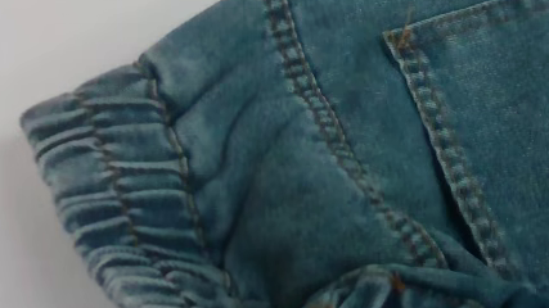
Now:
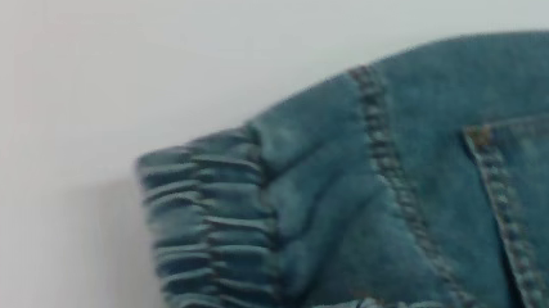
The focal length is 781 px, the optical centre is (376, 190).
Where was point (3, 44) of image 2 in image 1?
out of view
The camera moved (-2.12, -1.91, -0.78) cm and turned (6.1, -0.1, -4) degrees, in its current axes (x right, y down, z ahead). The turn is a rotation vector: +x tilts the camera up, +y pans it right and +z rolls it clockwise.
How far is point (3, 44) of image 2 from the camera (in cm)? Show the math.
Same point in image 1: out of view, so can't triangulate
Depth ≈ 32.8 cm
